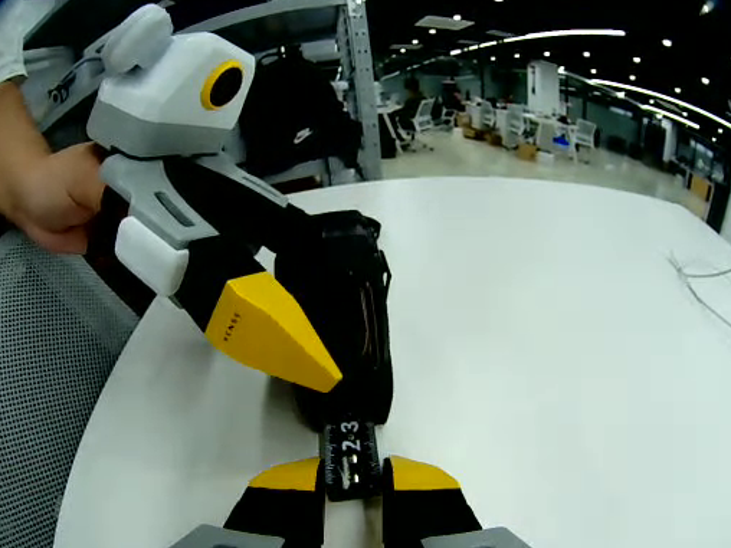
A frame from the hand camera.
Input: i need the depth for point 527,137
Use m. Roughly is fine. Digits only.
Output: 3.54
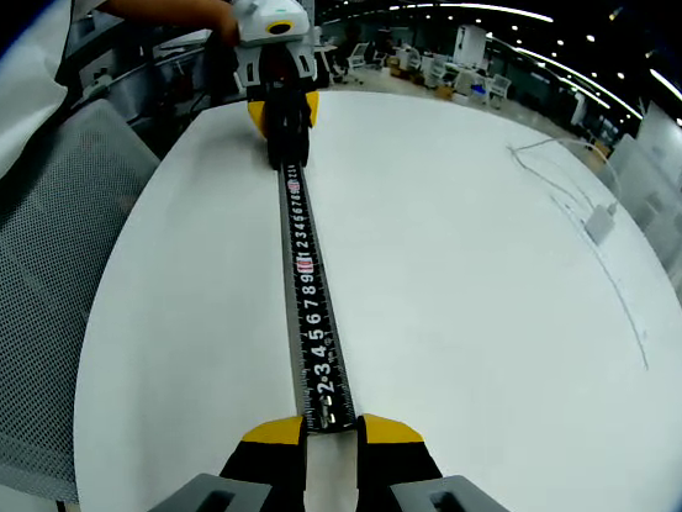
Input: i need the depth for point 529,421
Use m. Roughly is fine. Digits only.
Output: 0.11
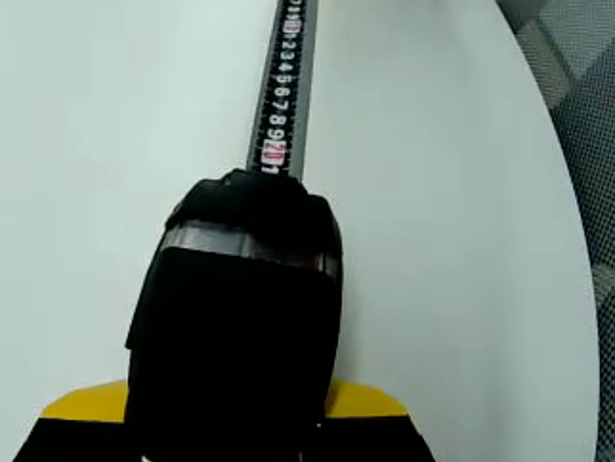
Input: i need the depth for point 62,294
Use m. Roughly is fine. Digits only.
Output: 0.15
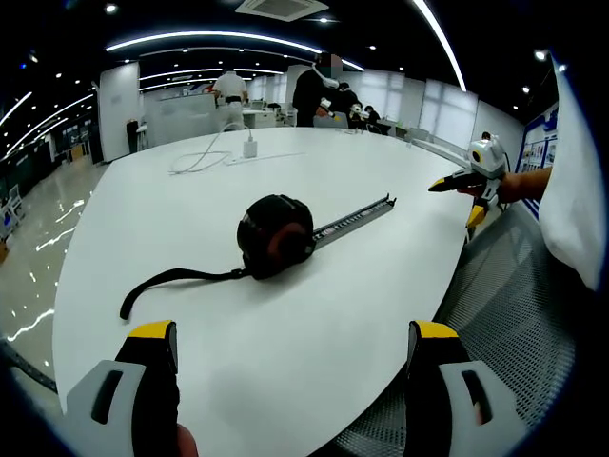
Input: i need the depth for point 287,96
Use m. Roughly is fine. Digits only.
Output: 5.34
